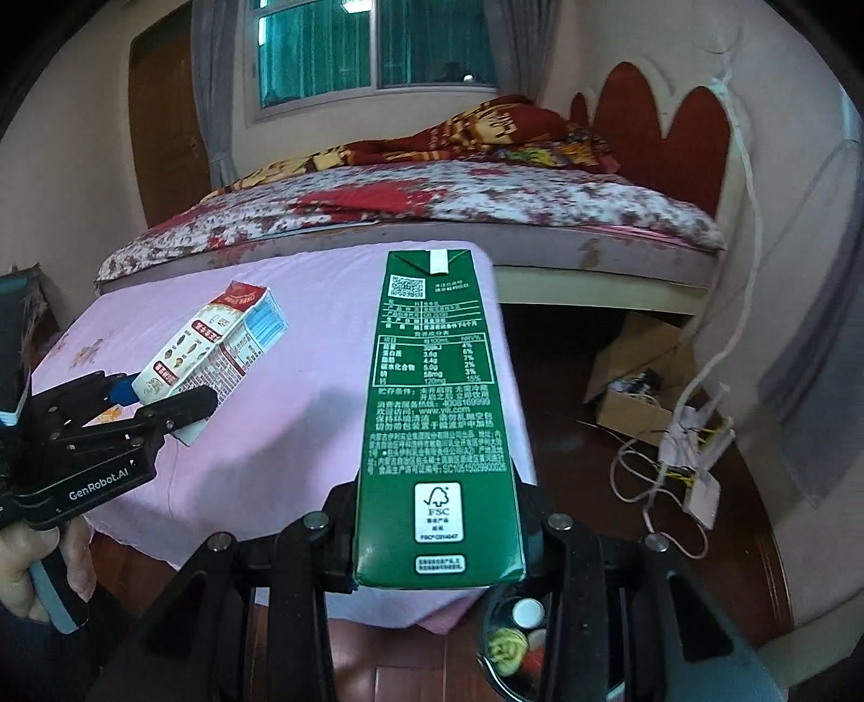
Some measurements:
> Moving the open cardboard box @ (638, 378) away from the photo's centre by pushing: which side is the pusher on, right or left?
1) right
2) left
2
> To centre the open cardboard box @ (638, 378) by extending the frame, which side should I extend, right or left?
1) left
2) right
2
